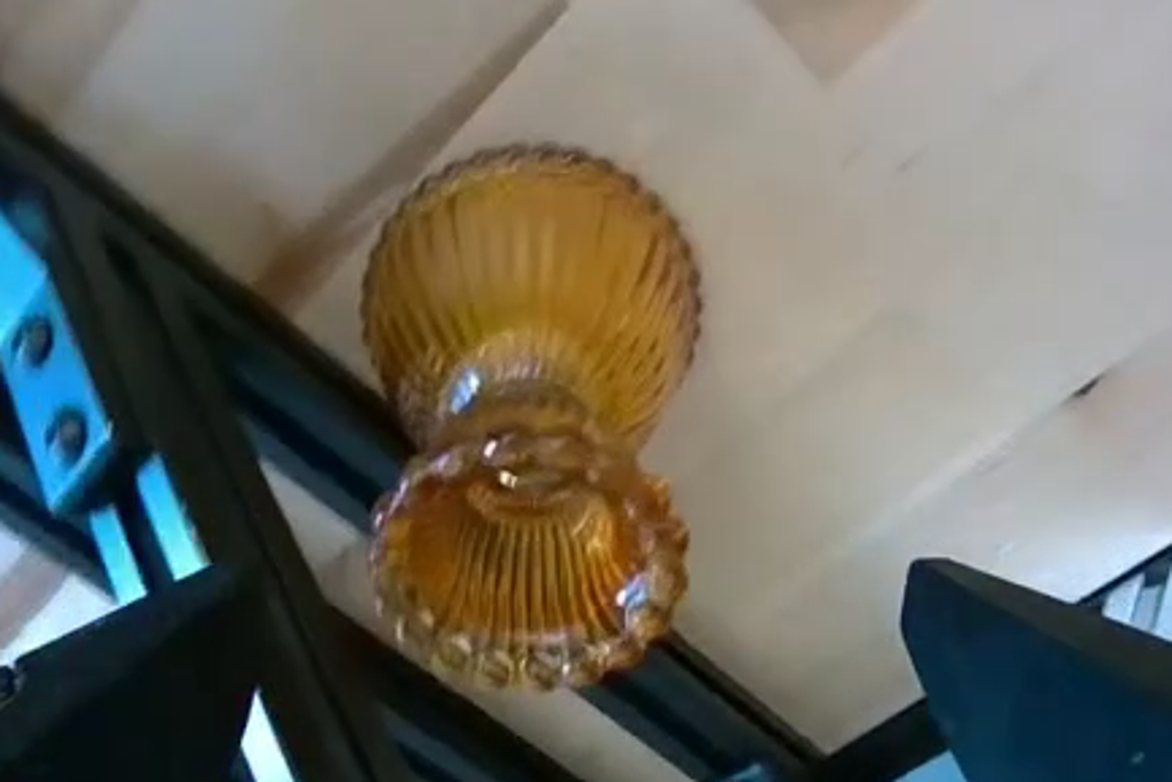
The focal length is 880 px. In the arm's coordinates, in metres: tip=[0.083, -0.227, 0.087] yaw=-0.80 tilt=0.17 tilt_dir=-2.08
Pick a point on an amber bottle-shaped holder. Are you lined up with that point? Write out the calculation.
Amber bottle-shaped holder: pixel (534, 280)
Going straight down, the gripper lands at: (524, 319)
Gap right in the picture: about -0.001 m
Gap up in the picture: about 0.019 m
Picture right, in the arm's axes = (cos(yaw), sin(yaw)) = (cos(-0.80), sin(-0.80)) = (0.697, -0.717)
Picture up, in the arm's axes = (-sin(yaw), cos(yaw)) = (0.717, 0.697)
Move = gap right * picture right + gap up * picture up = -0.001 * (0.697, -0.717) + 0.019 * (0.717, 0.697) = (0.013, 0.014) m
Goal = tip + move = (0.083, -0.227) + (0.013, 0.014) = (0.096, -0.213) m
Length of the move = sqrt(0.013^2 + 0.014^2) = 0.019 m
Lined up (within 0.02 m)? 0.019 < 0.02, so yes
